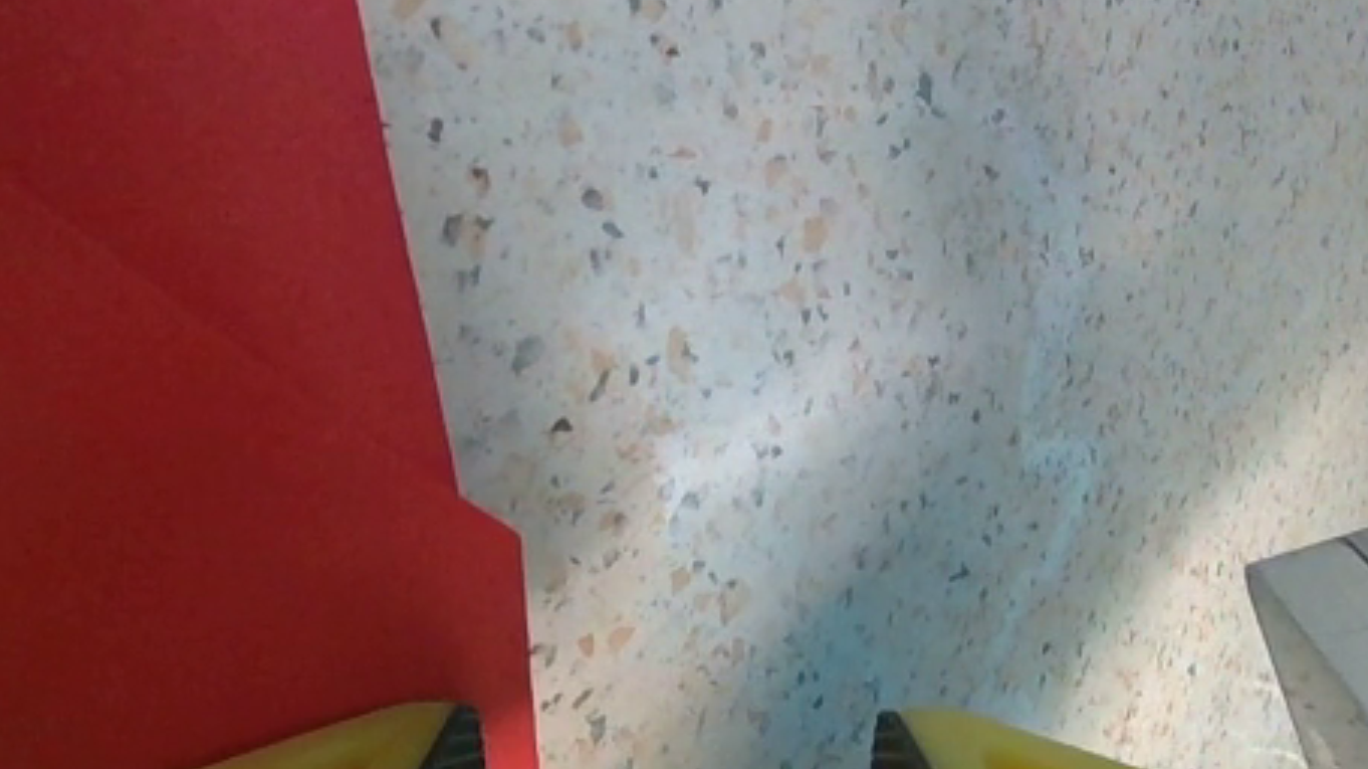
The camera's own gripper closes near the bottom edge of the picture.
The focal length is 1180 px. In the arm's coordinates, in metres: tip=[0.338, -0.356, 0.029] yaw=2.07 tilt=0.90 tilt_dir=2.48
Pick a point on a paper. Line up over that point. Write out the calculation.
Paper: pixel (31, 366)
Going straight down, the gripper lands at: (529, 694)
Error right in the image: about -0.040 m
Error up in the image: about 0.035 m
Image right, in the arm's axes = (cos(yaw), sin(yaw)) = (cos(2.07), sin(2.07)) = (-0.479, 0.878)
Image up, in the arm's axes = (-sin(yaw), cos(yaw)) = (-0.878, -0.479)
Move = error right * image right + error up * image up = -0.040 * (-0.479, 0.878) + 0.035 * (-0.878, -0.479) = (-0.012, -0.052) m
Goal = tip + move = (0.338, -0.356) + (-0.012, -0.052) = (0.326, -0.408) m
Length of the move = sqrt((-0.012)^2 + (-0.052)^2) = 0.053 m
Lined up already (within 0.02 m)? 0.053 >= 0.02, so no
